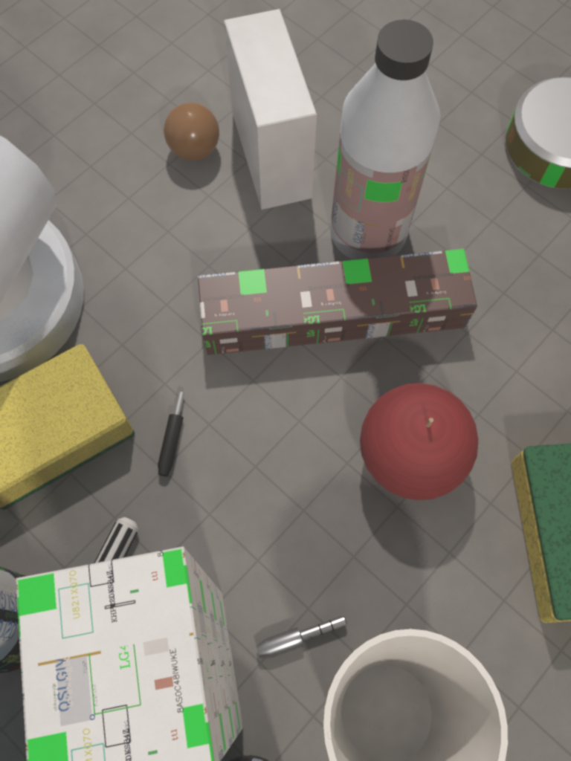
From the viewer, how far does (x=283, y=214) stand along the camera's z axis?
22.74 inches

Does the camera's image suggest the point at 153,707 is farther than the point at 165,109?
No

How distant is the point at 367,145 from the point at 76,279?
0.737ft

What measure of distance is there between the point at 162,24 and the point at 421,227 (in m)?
0.292

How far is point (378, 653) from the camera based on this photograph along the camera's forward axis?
40.5cm

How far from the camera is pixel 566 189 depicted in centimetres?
58.6

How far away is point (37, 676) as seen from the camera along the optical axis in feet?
0.900

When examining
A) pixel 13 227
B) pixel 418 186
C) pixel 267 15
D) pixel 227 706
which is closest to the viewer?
pixel 227 706

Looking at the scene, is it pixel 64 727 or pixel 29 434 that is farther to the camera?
pixel 29 434

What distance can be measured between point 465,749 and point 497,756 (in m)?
0.040

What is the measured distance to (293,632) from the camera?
1.503ft

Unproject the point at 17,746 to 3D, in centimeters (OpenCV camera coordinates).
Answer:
(-15.9, 21.7, 44.5)

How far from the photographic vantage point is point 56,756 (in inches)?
10.43

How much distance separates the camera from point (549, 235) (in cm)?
57.1

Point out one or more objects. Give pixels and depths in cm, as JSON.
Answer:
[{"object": "bottle", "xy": [385, 145], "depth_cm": 43.9}, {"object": "box", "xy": [127, 662], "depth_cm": 27.6}]

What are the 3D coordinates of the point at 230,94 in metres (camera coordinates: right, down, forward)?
(-0.046, -0.237, 0.619)

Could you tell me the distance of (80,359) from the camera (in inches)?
19.55

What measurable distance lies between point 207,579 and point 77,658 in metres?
0.106
